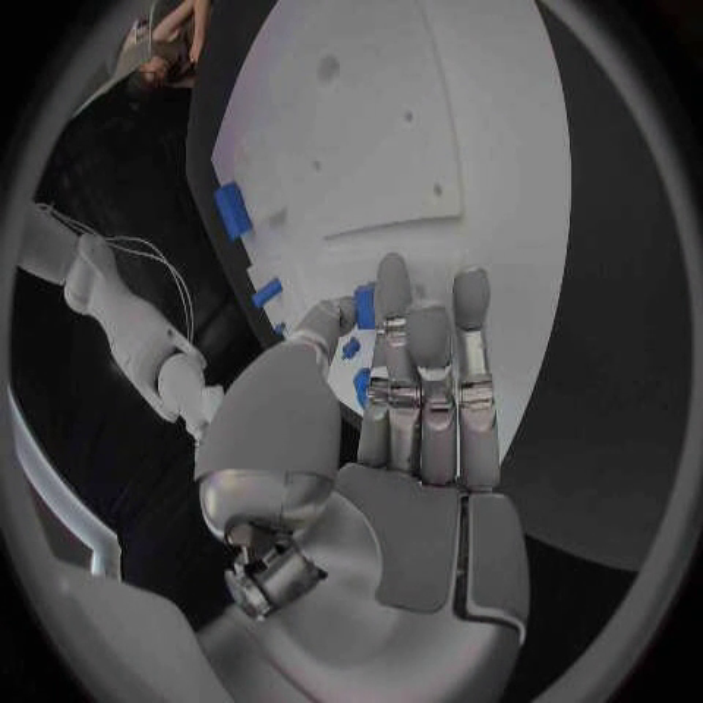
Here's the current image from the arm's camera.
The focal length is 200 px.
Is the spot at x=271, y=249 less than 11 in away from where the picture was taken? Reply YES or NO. YES
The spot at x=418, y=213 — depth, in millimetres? roughly 88 mm
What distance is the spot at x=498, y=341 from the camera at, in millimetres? roughly 95 mm
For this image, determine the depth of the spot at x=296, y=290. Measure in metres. roughly 0.222 m
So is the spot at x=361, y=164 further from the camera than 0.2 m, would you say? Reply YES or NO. NO
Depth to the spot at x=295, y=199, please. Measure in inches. roughly 5.6 in
